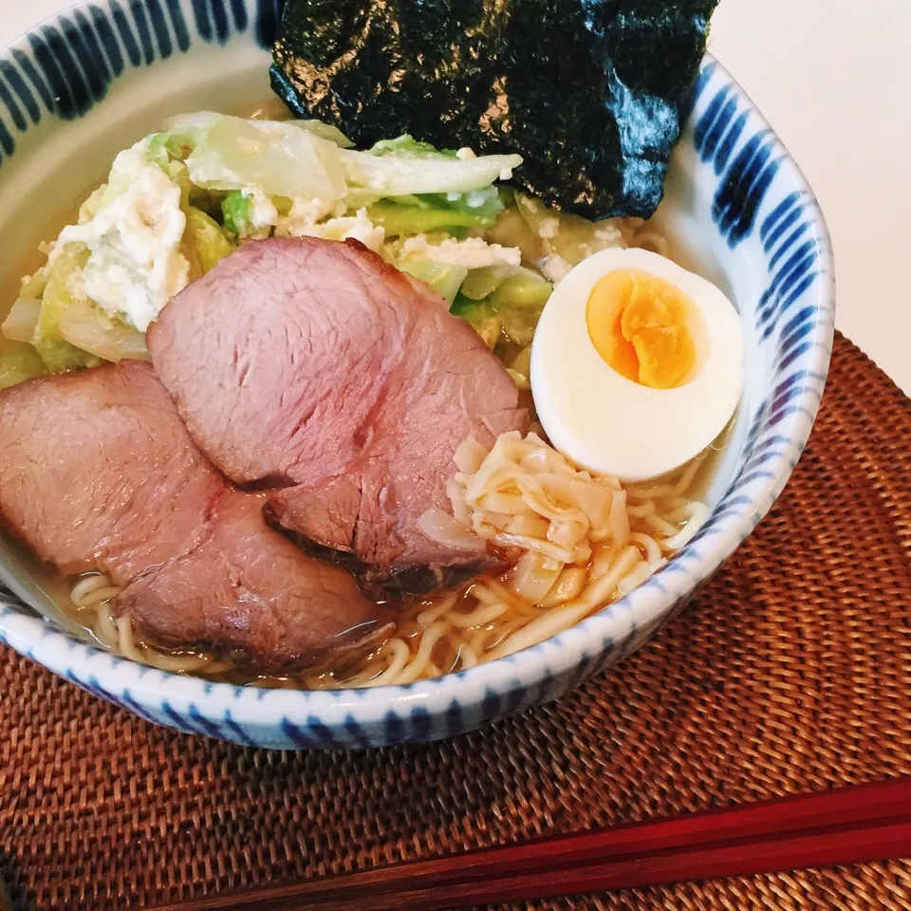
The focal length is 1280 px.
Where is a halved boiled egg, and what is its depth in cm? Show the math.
Location: (635, 364)
Endpoints: (622, 478), (650, 252)
Apparent size = sqrt((650 - 622)^2 + (478 - 252)^2) = 228 px
True size: about 5.1 cm
Depth = focal length * true size / apparent size = 1280 * 5.1 / 228 = 28.6 cm
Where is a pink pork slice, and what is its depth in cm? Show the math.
Location: (336, 398)
Endpoints: (208, 275), (492, 560)
Apparent size = sqrt((492 - 208)^2 + (560 - 275)^2) = 402 px
True size: about 8.8 cm
Depth = focal length * true size / apparent size = 1280 * 8.8 / 402 = 28.0 cm
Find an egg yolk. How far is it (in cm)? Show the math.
Location: (642, 328)
Endpoints: (604, 277), (683, 381)
Apparent size = sqrt((683 - 604)^2 + (381 - 277)^2) = 131 px
True size: about 3.0 cm
Depth = focal length * true size / apparent size = 1280 * 3.0 / 131 = 29.3 cm
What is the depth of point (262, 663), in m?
0.262
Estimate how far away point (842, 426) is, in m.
0.306
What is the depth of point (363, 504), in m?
0.272
